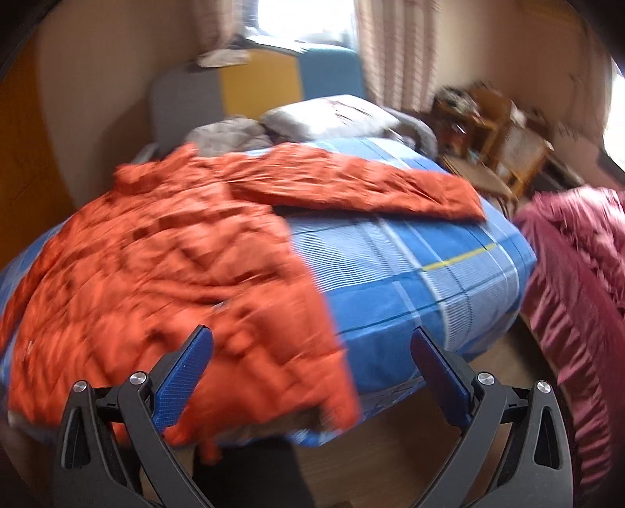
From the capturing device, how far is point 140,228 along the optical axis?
0.25 m

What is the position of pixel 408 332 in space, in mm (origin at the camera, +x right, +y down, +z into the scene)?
(86, 62, 189)

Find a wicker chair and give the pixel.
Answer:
[515, 152]

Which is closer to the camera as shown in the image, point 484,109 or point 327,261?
point 327,261

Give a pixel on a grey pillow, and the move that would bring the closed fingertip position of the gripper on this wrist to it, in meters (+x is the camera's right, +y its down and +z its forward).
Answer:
(328, 117), offset (0.067, -0.541, 0.611)

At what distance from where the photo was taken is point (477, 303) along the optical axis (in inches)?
8.00

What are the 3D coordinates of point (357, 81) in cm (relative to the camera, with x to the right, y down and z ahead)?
(26.1, -96.0, 101.7)

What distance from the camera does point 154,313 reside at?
16.0 cm

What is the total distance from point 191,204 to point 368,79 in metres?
1.32

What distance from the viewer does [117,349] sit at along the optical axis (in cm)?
13.1

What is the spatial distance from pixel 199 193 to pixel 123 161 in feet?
4.55

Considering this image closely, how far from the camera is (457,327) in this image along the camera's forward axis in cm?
19.6

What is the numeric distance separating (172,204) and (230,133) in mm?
702

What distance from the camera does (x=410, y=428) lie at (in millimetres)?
515

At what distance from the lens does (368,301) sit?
0.659 ft

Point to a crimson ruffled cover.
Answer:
(577, 296)

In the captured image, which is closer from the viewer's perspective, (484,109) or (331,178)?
(331,178)

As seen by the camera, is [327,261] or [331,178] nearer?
[327,261]

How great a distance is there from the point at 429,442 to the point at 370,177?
0.69 metres

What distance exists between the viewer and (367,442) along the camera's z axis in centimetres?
50.4
